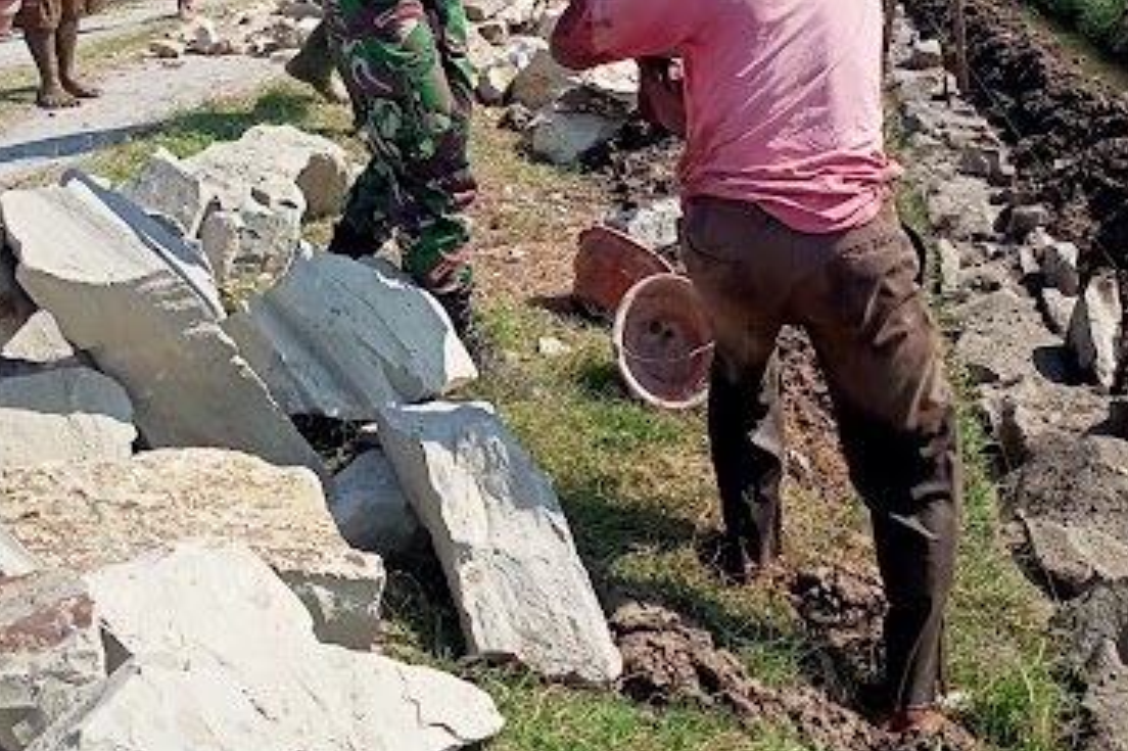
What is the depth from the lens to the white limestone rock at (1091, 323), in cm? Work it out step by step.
Opposite edges: (1107, 271), (1099, 388)
Physical span across the view ≈ 39.6 cm
Span in pixels = √((1107 − 1099)² + (388 − 271)²) = 117 px
Focal length ≈ 1630 px
Distance = focal length × physical span ÷ span in pixels = 1630 × 39.6 ÷ 117 = 551.7 cm
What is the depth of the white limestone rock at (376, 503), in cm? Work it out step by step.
Opposite edges: (358, 454), (407, 555)
Physical span across the view ≈ 24.5 cm
Span in pixels = √((407 − 358)² + (555 − 454)²) = 112 px
Distance = focal length × physical span ÷ span in pixels = 1630 × 24.5 ÷ 112 = 356.6 cm
